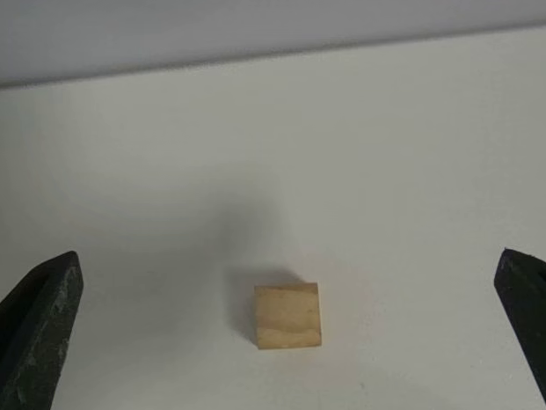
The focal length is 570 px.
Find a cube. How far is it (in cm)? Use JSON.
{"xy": [288, 316], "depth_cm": 22.9}
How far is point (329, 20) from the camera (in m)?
0.26
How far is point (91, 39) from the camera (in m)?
0.25
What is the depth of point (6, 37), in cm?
24.7
